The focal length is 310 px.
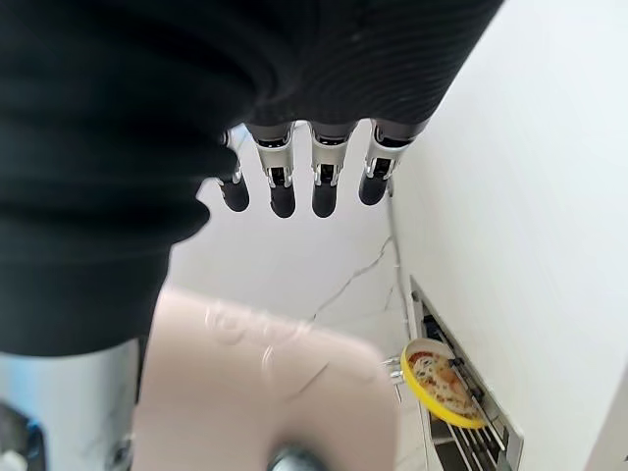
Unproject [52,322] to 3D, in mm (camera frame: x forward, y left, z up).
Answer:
(57, 45, -13)

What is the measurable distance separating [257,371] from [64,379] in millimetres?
85

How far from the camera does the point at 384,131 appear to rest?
121 millimetres

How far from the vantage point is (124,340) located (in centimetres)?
6.7

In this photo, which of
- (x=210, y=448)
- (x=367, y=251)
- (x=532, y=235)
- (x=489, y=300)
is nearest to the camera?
(x=210, y=448)

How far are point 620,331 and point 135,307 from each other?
326mm

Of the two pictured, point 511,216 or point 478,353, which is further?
point 478,353

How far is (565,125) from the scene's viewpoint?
0.792ft

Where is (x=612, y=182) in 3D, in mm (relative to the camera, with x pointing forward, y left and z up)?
(209, -214, 47)

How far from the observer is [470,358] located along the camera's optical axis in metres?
0.57

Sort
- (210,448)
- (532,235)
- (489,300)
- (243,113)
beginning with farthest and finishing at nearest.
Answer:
(489,300) > (532,235) > (210,448) > (243,113)

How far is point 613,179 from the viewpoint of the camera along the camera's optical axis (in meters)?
0.21

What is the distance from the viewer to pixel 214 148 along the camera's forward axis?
0.204 ft

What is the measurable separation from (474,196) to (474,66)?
0.16m

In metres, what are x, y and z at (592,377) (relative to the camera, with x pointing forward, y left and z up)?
(0.270, -0.258, -0.112)

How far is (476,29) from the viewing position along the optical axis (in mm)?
61

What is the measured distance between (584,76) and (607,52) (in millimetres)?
23

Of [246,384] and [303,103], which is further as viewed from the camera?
[246,384]

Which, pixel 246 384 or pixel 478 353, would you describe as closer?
pixel 246 384

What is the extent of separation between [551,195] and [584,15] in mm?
136

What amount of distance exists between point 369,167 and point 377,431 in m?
0.13

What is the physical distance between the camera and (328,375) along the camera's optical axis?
0.14 metres

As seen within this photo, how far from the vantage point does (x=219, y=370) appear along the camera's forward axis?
13.3 cm
